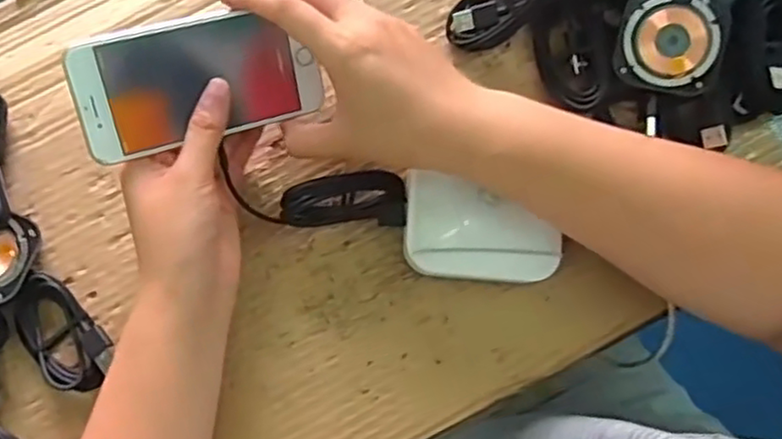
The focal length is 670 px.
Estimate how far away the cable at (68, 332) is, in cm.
39.4
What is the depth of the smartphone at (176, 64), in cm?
36.8
